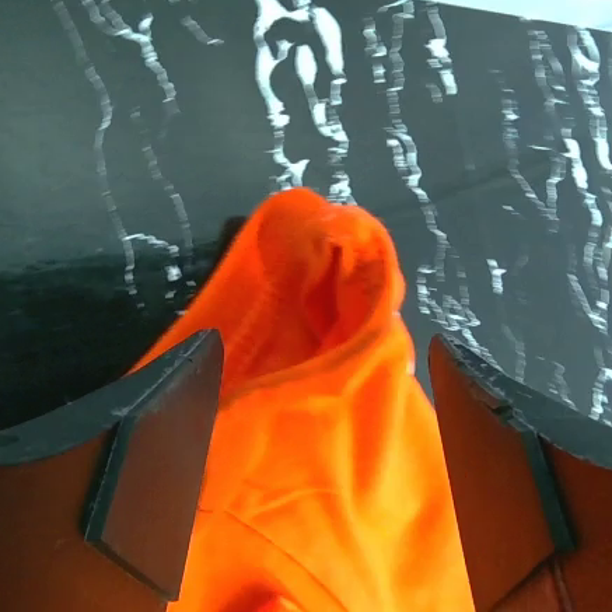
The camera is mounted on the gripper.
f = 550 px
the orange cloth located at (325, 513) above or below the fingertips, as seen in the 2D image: Below.
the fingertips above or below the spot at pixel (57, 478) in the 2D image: Above.
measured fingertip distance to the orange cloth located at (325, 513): 0.06 m.
